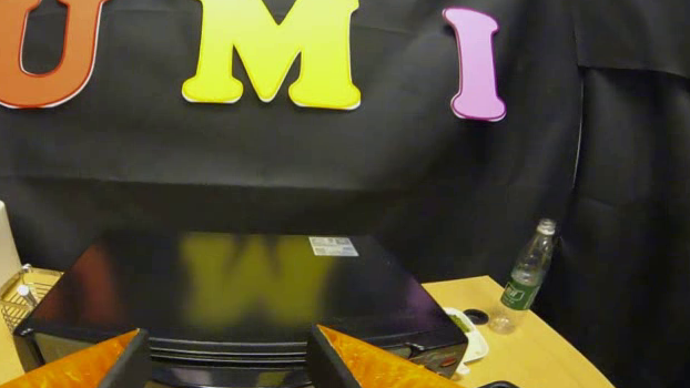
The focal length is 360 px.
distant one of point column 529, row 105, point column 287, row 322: point column 529, row 105
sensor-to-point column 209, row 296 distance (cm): 22.8
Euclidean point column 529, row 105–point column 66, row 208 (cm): 104.0
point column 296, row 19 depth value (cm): 57.2
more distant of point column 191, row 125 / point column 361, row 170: point column 361, row 170
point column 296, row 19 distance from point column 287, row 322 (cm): 57.8
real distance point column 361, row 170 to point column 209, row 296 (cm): 46.7
